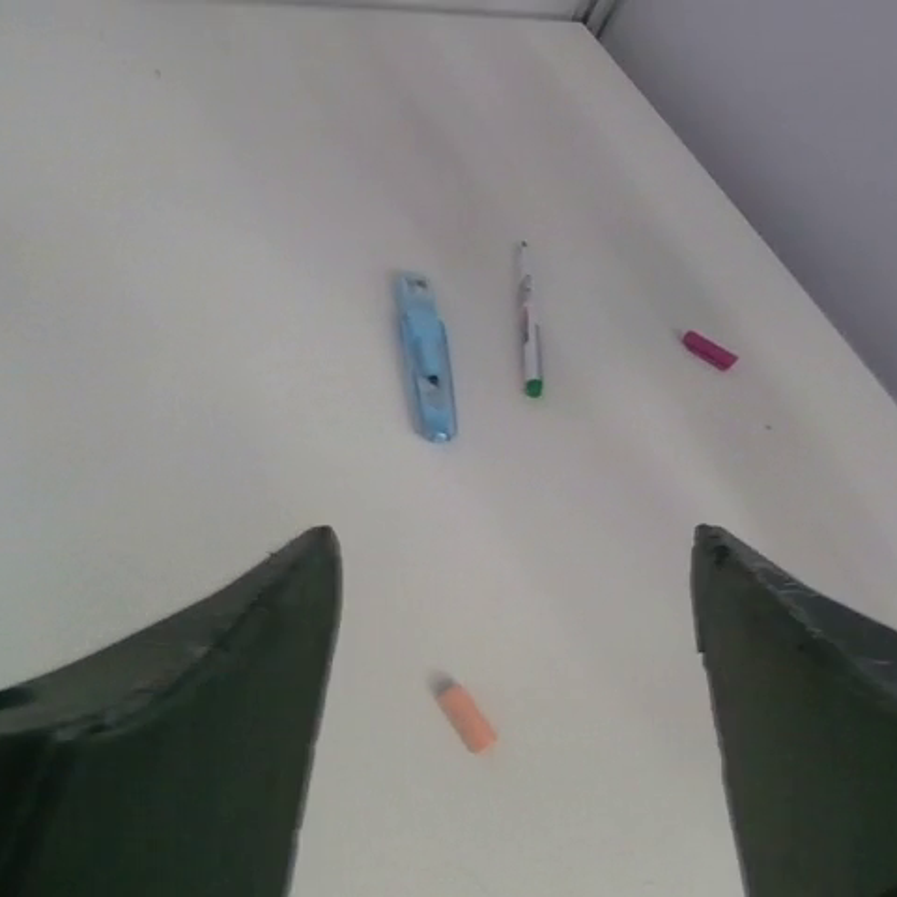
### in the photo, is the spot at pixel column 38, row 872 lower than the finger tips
yes

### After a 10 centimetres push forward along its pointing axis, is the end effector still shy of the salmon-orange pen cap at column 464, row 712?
no

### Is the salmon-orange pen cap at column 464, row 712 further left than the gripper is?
yes

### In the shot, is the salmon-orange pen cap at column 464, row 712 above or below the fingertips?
below

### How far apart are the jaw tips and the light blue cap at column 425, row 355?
32.4 centimetres

